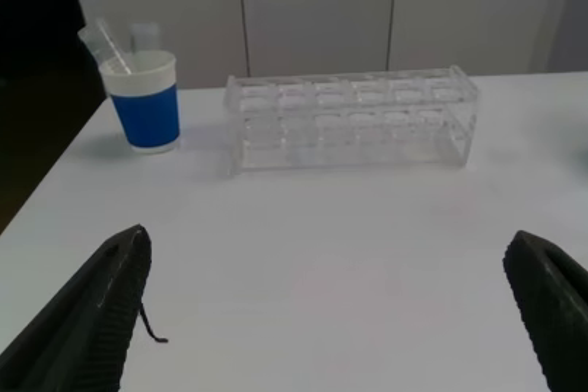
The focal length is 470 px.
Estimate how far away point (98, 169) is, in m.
0.502
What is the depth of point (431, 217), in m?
0.410
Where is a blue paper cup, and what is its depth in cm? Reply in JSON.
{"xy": [140, 92], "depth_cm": 47.3}
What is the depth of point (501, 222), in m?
0.400
